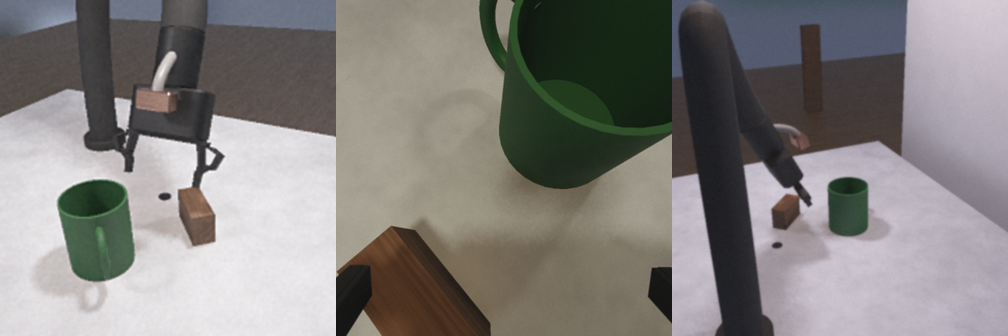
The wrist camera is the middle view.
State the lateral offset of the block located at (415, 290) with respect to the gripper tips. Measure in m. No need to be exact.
0.04 m left
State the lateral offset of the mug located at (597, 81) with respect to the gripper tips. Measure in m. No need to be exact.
0.07 m right
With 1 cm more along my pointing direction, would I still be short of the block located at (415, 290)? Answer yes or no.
yes
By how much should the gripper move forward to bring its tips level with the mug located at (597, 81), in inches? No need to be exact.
about 4 in
